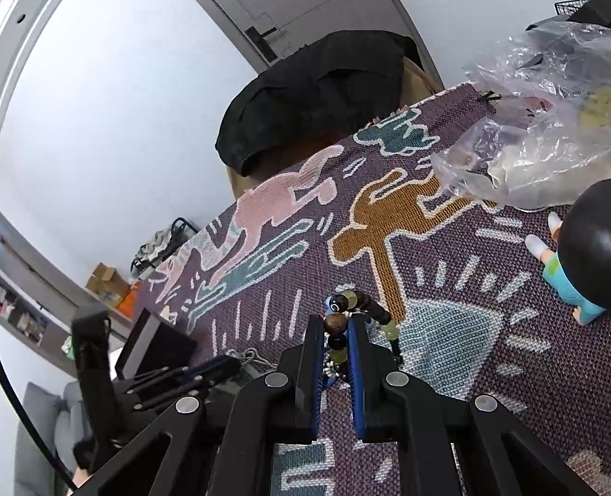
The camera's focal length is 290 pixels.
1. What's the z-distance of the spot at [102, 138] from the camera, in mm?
1490 millimeters
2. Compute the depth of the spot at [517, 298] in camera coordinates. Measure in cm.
15.4 centimeters
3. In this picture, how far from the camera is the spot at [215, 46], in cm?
125.1 centimeters
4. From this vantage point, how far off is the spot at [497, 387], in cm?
13.0 centimeters
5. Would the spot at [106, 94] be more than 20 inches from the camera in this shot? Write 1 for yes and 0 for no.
1
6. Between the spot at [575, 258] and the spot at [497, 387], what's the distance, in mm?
90 millimeters
